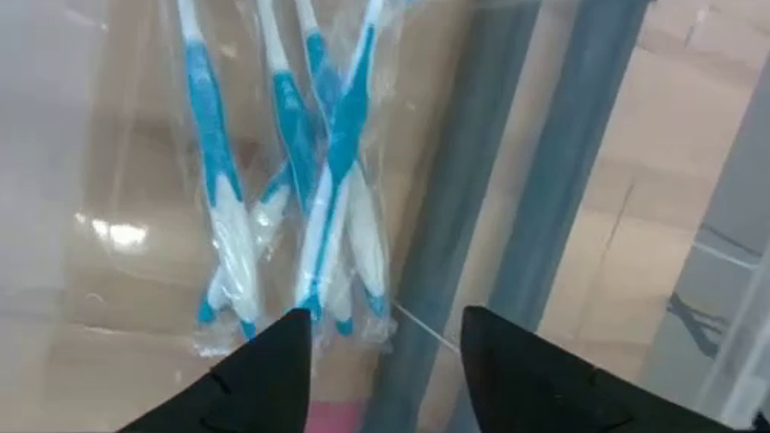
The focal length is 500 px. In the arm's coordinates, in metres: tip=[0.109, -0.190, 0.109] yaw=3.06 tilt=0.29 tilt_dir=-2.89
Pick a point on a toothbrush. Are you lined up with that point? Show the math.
Toothbrush: at (222, 182)
Spot straight below the gripper: (311, 232)
Offset right in the picture ~ -0.033 m
Offset up in the picture ~ 0.020 m
Picture right, in the arm's axes = (cos(yaw), sin(yaw)) = (cos(3.06), sin(3.06)) = (-0.997, 0.082)
Picture up, in the arm's axes = (-sin(yaw), cos(yaw)) = (-0.082, -0.997)
Move = offset right * picture right + offset up * picture up = -0.033 * (-0.997, 0.082) + 0.020 * (-0.082, -0.997) = (0.031, -0.023) m
New position = tip + move = (0.109, -0.190) + (0.031, -0.023) = (0.140, -0.213) m
Length of the move = sqrt(0.031**2 + (-0.023)**2) = 0.039 m
Lined up (within 0.02 m)? 0.039 >= 0.02, so no
